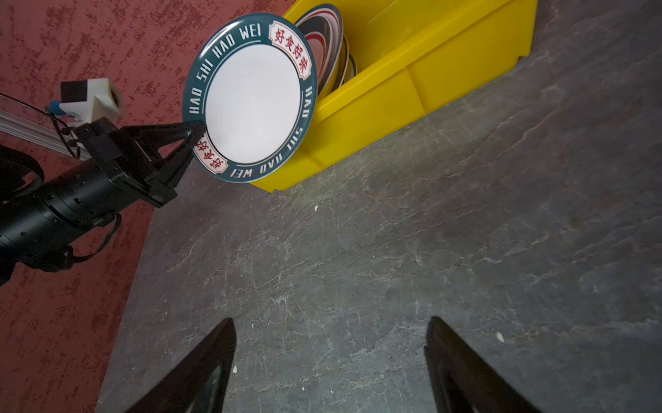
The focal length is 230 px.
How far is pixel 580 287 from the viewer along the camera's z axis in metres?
0.16

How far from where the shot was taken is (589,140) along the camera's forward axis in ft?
0.60

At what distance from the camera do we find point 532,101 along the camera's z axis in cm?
21.4

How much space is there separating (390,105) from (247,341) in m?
0.34

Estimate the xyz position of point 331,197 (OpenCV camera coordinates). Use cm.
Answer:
(0.7, -0.6, 31.8)

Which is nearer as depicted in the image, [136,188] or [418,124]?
[136,188]

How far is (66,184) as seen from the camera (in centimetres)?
21.3

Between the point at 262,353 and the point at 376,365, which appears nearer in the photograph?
the point at 376,365

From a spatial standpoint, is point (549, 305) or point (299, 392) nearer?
point (549, 305)

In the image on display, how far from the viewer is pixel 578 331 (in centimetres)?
15.5

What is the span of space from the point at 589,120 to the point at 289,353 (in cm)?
35.7

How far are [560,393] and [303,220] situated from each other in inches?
10.90

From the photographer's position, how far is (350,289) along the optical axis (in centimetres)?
26.0

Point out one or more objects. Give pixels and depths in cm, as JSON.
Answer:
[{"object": "slab", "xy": [316, 208], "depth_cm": 32.8}, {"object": "yellow plastic bin", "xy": [448, 71], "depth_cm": 21.8}]

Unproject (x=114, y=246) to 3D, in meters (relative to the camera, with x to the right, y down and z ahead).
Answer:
(-0.628, 0.124, 0.686)

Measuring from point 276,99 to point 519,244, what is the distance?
26.6 cm

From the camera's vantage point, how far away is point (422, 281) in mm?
220

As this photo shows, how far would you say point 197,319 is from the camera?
0.41m
